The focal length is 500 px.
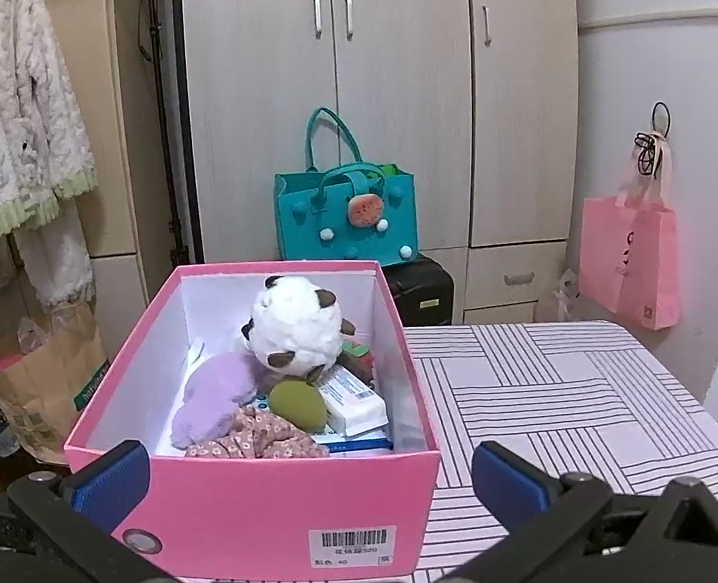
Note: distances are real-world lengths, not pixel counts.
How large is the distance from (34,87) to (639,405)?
121.3cm

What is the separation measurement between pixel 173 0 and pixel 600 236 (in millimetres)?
1128

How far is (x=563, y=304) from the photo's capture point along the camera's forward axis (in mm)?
1403

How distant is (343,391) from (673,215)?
0.914 m

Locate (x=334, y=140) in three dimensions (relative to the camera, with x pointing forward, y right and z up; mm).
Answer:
(1157, -53, 358)

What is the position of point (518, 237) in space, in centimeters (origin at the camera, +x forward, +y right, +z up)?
(139.7, 46.0, 15.9)

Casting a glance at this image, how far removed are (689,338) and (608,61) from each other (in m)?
0.754

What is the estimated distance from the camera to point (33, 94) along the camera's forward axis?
2.872ft

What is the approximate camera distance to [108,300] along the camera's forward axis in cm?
126.9

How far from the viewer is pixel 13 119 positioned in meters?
0.802

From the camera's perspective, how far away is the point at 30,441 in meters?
0.957

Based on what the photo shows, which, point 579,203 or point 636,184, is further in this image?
point 579,203

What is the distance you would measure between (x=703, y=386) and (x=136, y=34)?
163.1 cm

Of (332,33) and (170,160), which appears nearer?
(332,33)

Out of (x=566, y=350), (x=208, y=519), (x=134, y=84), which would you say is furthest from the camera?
(x=134, y=84)

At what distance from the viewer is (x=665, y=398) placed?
473 mm

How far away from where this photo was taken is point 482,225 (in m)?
1.351

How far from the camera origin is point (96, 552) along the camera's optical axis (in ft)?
0.200

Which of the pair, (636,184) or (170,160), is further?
(170,160)

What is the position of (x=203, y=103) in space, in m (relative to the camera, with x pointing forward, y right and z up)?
(1.041, -0.339, 0.430)

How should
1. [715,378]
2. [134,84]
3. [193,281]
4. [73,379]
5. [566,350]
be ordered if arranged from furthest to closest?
1. [134,84]
2. [73,379]
3. [715,378]
4. [566,350]
5. [193,281]

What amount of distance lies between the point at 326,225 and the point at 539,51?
0.779m

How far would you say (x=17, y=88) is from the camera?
2.689ft
